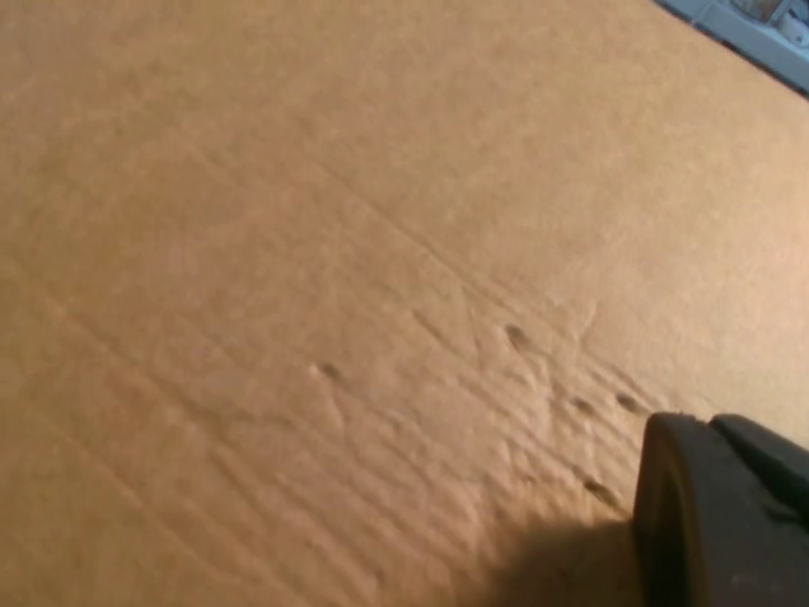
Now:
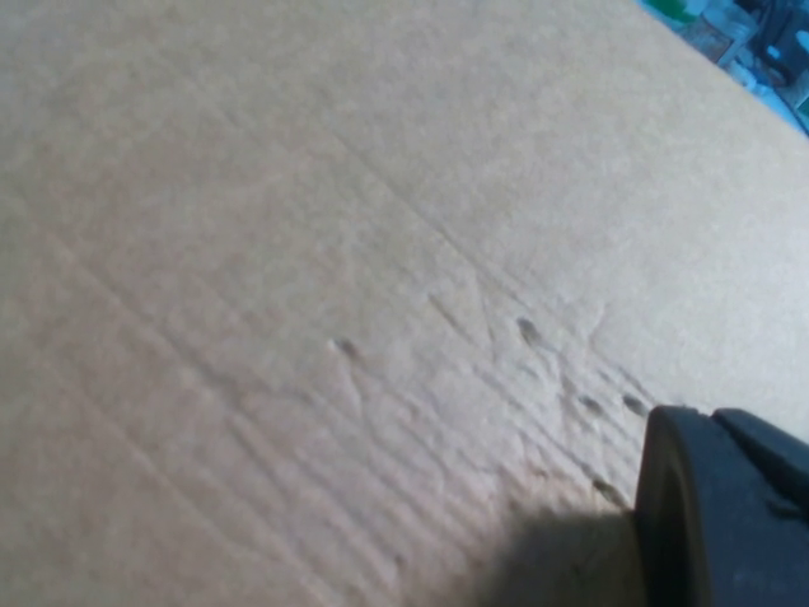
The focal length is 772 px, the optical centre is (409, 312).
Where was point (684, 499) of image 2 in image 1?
on the gripper
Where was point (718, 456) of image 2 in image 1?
on the gripper
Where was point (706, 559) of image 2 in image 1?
on the gripper
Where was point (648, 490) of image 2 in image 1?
on the gripper
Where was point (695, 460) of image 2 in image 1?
on the gripper
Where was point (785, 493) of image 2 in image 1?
on the gripper
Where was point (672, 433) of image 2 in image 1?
on the gripper
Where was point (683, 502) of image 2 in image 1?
on the gripper
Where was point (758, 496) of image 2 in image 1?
on the gripper
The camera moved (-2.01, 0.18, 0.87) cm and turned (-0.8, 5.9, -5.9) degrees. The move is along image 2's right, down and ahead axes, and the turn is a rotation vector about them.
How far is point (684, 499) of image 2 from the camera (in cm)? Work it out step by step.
Match in image 1: it moves with the camera, so can't triangulate
Depth by eye ~ 9.1 cm
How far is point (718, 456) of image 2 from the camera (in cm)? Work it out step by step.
Match in image 1: it moves with the camera, so can't triangulate
Depth by eye ~ 10.3 cm
